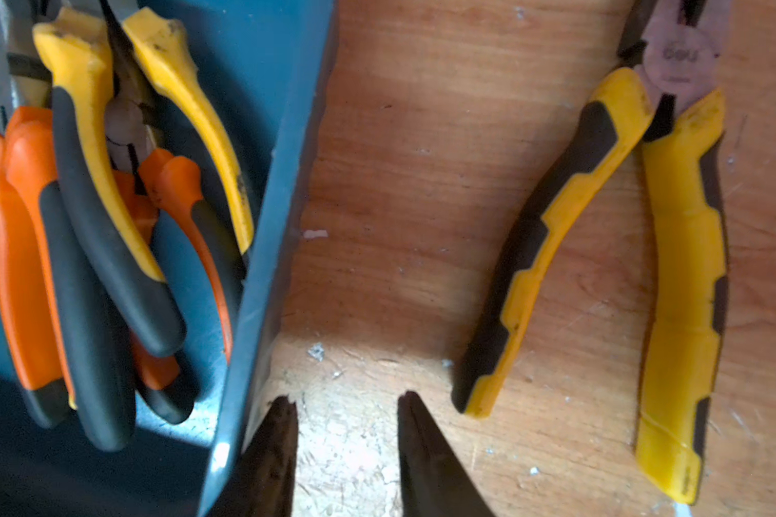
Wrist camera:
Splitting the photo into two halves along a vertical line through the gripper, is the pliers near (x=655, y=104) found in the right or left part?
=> right
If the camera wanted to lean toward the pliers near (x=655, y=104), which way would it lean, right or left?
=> right
